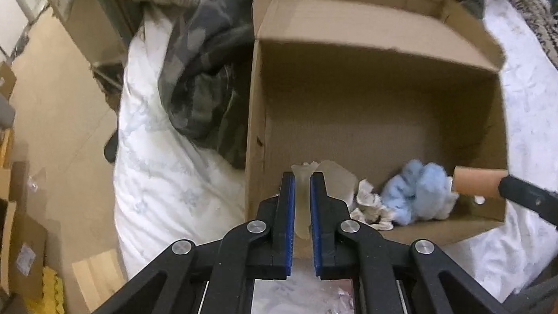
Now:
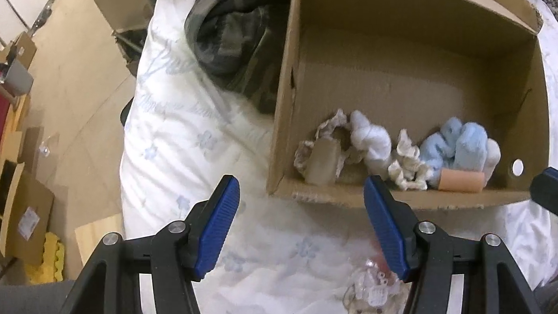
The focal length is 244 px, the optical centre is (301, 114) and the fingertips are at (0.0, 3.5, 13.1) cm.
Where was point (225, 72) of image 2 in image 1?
[198, 135]
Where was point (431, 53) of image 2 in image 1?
[393, 96]
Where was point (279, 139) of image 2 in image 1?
[251, 195]
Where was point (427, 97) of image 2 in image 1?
[388, 140]
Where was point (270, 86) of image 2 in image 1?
[242, 145]
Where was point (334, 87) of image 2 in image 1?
[299, 142]
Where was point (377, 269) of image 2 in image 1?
[348, 296]
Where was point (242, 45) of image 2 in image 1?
[212, 111]
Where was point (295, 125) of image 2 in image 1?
[266, 180]
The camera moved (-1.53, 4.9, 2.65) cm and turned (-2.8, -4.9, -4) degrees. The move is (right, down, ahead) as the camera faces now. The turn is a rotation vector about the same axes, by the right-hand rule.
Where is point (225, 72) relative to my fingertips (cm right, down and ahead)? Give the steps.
Same point in image 1: (198, 135)
Lens distortion: too large to triangulate
Estimated depth: about 25.4 cm
Right of the camera: about -8.4 cm
Down from the camera: about -4.6 cm
Offset = (right, down, depth) - fingertips = (-8.4, -4.6, 25.4) - (0.0, 3.5, 13.1) = (-8.4, -8.1, 12.3) cm
Is that point where the fingertips would close? no
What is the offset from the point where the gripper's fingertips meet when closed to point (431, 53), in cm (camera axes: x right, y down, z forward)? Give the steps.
Same point in image 1: (393, 96)
Lens distortion: too large to triangulate
Estimated depth: about 27.6 cm
Right of the camera: about 16.9 cm
Down from the camera: about -7.9 cm
Offset = (right, down, depth) - fingertips = (16.9, -7.9, 27.6) - (0.0, 3.5, 13.1) = (16.9, -11.4, 14.5) cm
Is that point where the fingertips would close? no
